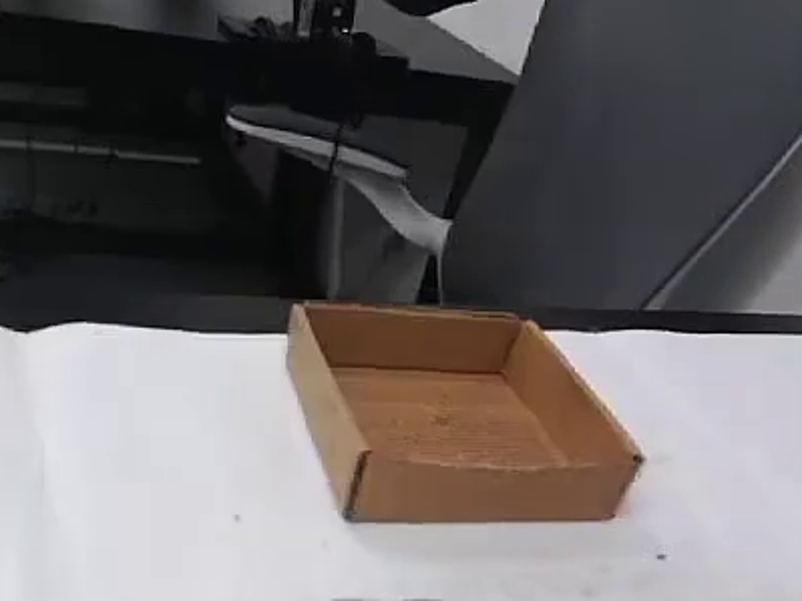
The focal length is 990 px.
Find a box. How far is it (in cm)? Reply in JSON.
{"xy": [445, 415], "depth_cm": 56.6}
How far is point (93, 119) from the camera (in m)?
2.785
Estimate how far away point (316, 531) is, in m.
0.448
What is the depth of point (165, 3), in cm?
141.2
